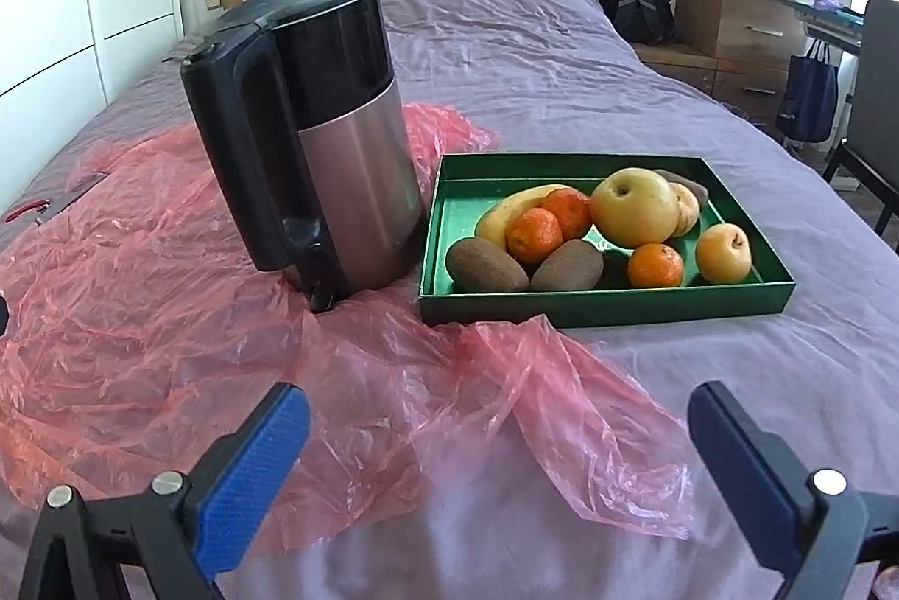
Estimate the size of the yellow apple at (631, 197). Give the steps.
Physical span ≈ 6.3 cm
Edges: (625, 168), (642, 243)
Span in the image = √((642 − 625)² + (243 − 168)²) = 77 px
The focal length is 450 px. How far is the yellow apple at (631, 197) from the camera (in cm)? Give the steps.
Depth = focal length × physical span ÷ span in the image = 450 × 6.3 ÷ 77 = 36.8 cm
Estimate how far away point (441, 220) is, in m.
0.427
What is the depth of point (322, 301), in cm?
34.2
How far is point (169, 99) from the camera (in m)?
0.815
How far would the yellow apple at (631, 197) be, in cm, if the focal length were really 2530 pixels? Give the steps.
Depth = focal length × physical span ÷ span in the image = 2530 × 6.3 ÷ 77 = 207.0 cm
